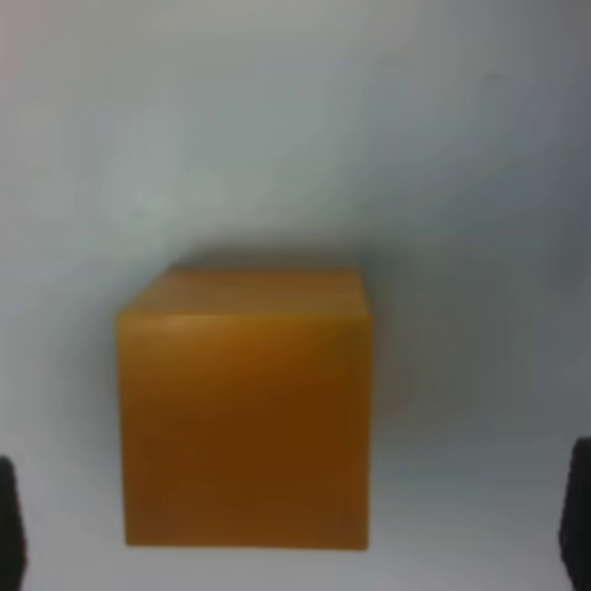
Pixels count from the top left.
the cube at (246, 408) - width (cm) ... 4
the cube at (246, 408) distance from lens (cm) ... 12
